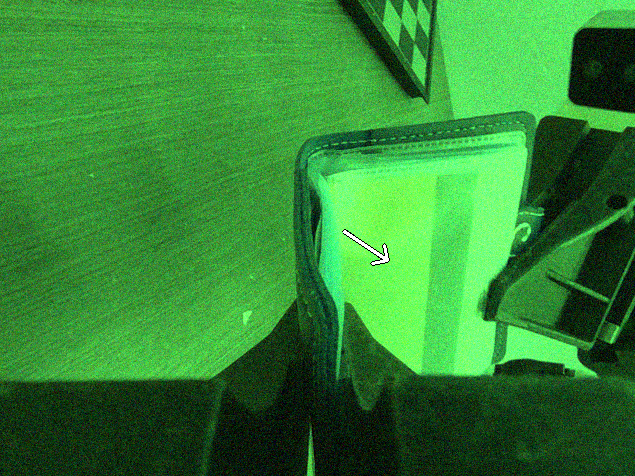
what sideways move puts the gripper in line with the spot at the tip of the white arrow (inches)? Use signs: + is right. +0.9
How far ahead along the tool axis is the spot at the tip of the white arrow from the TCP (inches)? 0.5
